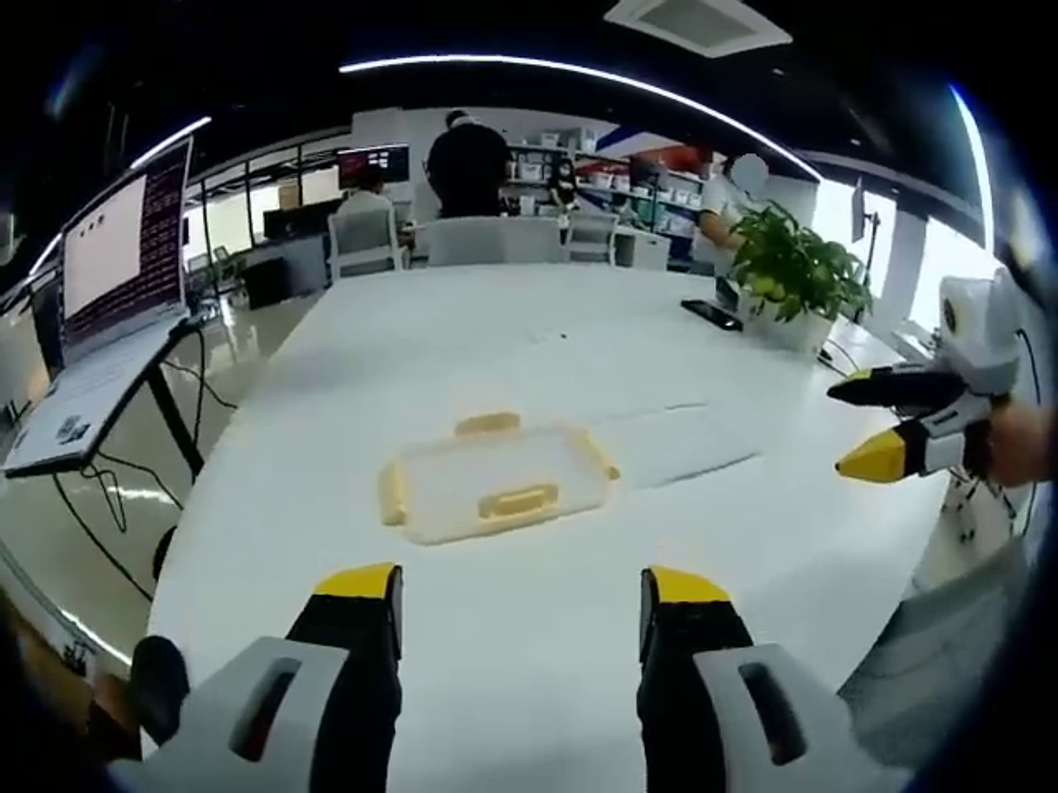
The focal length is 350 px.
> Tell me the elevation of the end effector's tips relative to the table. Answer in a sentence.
The tips are 110 millimeters up.
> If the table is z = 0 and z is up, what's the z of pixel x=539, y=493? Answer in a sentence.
It's 29 millimeters up.
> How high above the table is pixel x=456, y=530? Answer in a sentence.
Its height is 0 millimeters.
